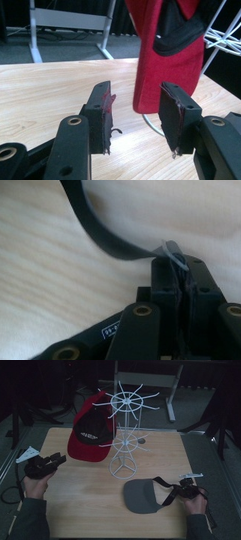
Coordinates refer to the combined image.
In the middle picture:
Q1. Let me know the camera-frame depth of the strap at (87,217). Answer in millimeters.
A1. about 125 millimeters

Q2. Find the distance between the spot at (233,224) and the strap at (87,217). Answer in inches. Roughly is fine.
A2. about 3 inches

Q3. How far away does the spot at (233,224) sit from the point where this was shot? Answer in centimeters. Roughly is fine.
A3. about 12 centimeters

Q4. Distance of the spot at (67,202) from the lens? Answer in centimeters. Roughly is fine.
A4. about 14 centimeters

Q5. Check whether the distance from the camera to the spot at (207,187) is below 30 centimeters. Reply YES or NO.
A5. YES

